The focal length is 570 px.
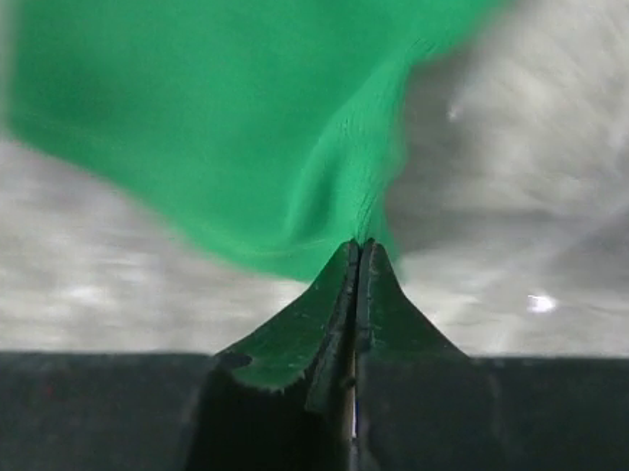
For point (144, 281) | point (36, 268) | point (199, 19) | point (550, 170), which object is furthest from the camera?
point (36, 268)

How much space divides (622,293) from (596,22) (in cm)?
7.9

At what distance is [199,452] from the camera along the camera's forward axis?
3.6cm

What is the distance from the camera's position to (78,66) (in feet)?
0.679

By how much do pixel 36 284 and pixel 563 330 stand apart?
23.0 cm

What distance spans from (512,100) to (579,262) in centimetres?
5.3

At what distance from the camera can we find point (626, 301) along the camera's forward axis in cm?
16.1

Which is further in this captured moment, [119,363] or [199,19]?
[199,19]

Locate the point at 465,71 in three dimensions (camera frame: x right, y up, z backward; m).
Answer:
(0.042, 0.046, -0.152)

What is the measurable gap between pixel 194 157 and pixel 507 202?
0.107m

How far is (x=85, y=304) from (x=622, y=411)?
26.7 cm

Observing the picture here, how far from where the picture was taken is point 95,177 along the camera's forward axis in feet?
0.759

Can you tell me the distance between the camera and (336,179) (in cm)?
17.9

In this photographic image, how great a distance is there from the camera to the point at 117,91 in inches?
8.02

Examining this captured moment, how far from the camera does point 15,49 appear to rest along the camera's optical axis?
0.716 feet

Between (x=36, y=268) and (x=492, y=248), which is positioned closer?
(x=492, y=248)

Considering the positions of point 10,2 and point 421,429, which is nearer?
point 421,429

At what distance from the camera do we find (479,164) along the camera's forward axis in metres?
0.162

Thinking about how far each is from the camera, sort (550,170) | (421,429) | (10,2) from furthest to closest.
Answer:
(10,2)
(550,170)
(421,429)

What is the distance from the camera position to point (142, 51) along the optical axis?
0.192 m

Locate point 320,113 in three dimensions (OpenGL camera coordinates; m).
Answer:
(0.002, 0.038, -0.175)

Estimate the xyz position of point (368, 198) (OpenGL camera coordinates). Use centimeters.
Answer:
(1.7, 1.1, -17.1)

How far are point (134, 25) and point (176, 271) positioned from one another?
0.095 m
